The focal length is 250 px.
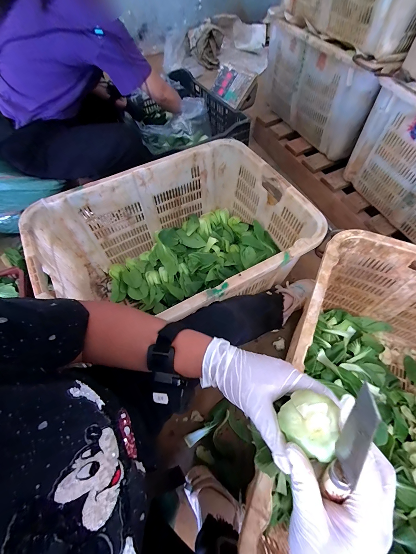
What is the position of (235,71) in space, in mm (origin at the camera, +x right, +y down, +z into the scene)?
(114, -845, 1016)

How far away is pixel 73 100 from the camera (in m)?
0.819

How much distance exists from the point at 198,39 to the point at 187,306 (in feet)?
7.488

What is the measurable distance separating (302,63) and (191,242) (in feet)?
2.697

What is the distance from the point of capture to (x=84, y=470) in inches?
8.38

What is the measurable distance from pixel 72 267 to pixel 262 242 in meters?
0.624

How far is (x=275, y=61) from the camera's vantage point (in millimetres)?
1092

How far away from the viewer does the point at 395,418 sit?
63.2cm

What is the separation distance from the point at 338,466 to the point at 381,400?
2.075 feet

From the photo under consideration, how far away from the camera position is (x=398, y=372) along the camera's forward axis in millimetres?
742

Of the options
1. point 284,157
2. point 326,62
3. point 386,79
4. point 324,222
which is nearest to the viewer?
point 324,222

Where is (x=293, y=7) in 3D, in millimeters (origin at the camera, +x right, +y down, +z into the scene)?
(334, -1051, 962)

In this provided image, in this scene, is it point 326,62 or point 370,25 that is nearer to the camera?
point 370,25

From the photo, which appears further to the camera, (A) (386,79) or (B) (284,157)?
(B) (284,157)

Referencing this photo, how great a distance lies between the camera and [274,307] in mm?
653

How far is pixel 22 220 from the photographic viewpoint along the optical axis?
607mm

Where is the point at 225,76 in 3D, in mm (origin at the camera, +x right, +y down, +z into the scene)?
(71, -835, 1027)

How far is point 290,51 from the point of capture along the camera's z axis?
3.384ft

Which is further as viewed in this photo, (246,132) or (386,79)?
(246,132)

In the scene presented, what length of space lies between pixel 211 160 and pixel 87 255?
0.522 m

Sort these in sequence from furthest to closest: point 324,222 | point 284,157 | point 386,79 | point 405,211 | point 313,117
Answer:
point 284,157 > point 313,117 > point 405,211 > point 386,79 > point 324,222

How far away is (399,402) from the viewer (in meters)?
0.691

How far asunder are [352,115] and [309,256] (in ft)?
1.742
